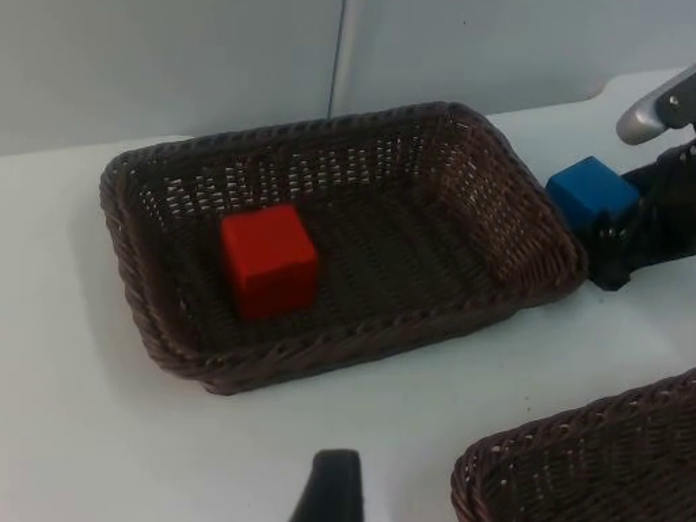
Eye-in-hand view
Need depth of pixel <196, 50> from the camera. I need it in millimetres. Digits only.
632

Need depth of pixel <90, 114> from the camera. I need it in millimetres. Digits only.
642

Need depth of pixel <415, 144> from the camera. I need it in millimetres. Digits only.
638

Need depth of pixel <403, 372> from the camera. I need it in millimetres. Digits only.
555

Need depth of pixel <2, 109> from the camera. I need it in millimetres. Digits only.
612

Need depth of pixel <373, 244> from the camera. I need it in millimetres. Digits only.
607

